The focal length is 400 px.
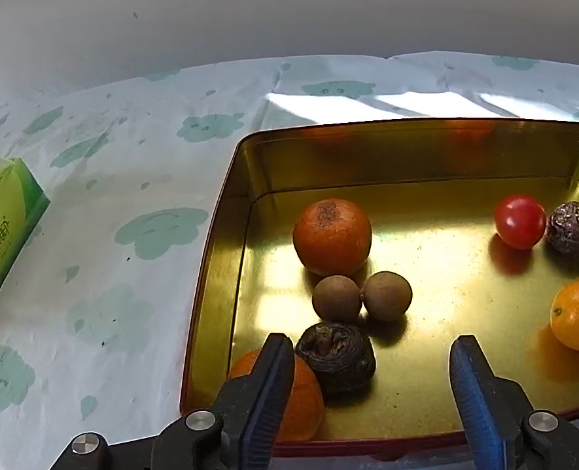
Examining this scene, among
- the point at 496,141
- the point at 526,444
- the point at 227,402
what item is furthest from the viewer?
the point at 496,141

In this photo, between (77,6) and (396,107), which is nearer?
(396,107)

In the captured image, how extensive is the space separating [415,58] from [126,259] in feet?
1.123

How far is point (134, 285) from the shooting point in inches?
9.25

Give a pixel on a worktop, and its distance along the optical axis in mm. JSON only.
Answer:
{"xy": [118, 201], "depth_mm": 298}

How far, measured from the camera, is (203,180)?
295 millimetres

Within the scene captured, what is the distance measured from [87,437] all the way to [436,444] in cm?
9.9

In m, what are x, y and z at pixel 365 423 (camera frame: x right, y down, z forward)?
(0.030, 0.082, 0.159)

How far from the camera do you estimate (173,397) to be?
18.1 centimetres

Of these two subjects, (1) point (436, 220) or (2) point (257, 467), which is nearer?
(2) point (257, 467)

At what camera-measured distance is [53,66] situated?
620 millimetres

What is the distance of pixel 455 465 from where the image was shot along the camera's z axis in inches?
5.37

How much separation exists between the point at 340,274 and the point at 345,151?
0.081 meters

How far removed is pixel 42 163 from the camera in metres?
0.375

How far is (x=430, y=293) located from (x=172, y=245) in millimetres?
161

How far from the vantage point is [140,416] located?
0.176 metres

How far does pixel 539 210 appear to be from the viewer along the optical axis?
0.626 ft

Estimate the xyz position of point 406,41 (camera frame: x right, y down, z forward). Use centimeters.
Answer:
(15.6, -27.8, 50.7)
